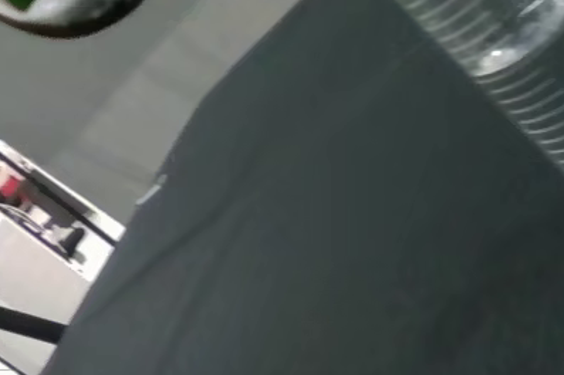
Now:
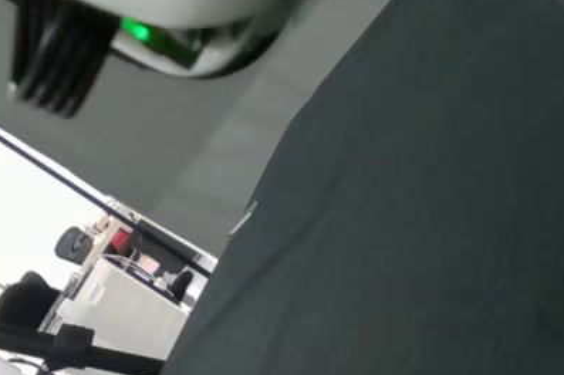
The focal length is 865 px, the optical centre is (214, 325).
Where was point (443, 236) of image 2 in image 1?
[354, 242]
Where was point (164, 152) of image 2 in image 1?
[66, 105]
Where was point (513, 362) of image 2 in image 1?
[412, 371]
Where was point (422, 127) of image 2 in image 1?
[337, 130]
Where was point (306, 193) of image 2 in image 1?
[218, 176]
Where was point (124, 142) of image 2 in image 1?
[25, 90]
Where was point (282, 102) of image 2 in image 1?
[189, 68]
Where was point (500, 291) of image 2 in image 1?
[404, 304]
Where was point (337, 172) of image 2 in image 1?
[251, 160]
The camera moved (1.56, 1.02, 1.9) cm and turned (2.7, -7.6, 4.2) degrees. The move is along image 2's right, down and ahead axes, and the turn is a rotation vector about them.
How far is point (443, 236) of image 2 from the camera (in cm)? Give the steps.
In image 1: (354, 242)
Lens distortion: small
Without the rotation = (354, 242) rotated by (-2.7, 7.6, -4.2) degrees = (469, 267)
Parallax in y = 267 - 236 = 31 px
Pixels from centre = 267 - 325 = -58 px
Depth = (focal length * move down - pixels from centre * move ahead) / parallax = (865 * 1.02 - (-58) * 1.9) / 31 = (882.3 - (-110.2)) / 31 = 992.5 / 31 = 32.0 cm
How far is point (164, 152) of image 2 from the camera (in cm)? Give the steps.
In image 1: (66, 105)
Lens distortion: small
Without the rotation = (66, 105) rotated by (-2.7, 7.6, -4.2) degrees = (169, 158)
Parallax in y = 158 - 152 = 6 px, too small to triangulate
Depth ≈ 212.6 cm
